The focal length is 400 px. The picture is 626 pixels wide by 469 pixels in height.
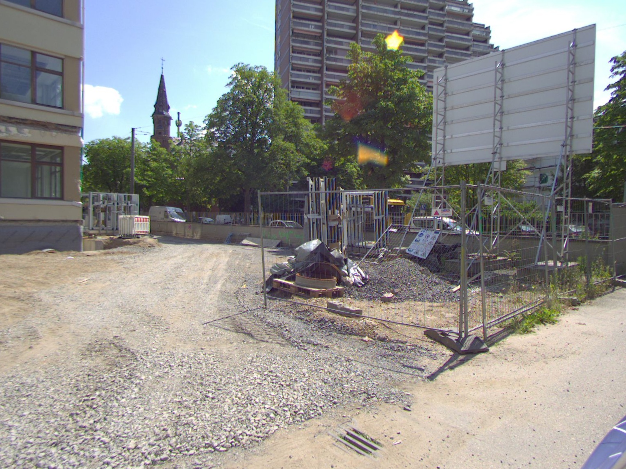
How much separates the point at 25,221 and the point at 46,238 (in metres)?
1.14

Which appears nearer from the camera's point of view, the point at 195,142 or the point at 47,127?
the point at 47,127

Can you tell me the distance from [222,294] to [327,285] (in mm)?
2157

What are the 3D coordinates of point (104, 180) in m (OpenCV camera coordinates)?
(-26.57, -6.64, 50.66)

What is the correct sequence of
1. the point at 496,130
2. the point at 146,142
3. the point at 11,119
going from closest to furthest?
the point at 496,130, the point at 11,119, the point at 146,142

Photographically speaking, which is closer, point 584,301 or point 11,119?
point 584,301

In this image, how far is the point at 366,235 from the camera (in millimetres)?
15773

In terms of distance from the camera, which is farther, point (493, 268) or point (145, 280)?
point (493, 268)

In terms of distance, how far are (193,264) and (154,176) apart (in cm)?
2697

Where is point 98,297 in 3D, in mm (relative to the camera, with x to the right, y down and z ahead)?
(-4082, 1159, 7601)

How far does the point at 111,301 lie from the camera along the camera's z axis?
7.30 metres

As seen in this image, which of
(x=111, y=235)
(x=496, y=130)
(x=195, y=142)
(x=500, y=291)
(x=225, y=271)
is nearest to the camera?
(x=500, y=291)

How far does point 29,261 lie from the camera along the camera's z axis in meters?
12.1

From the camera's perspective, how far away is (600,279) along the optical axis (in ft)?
30.3

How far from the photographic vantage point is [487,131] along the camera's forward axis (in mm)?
13677

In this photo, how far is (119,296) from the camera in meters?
7.84

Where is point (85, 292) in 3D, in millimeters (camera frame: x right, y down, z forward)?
(-4614, 1135, 8064)

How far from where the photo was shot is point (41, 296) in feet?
25.3

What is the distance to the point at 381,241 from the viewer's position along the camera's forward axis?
15548mm

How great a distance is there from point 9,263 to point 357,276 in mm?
10104

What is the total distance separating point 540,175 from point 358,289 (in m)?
45.2

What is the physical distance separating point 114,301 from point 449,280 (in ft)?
26.3

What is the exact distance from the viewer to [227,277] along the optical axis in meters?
10.2
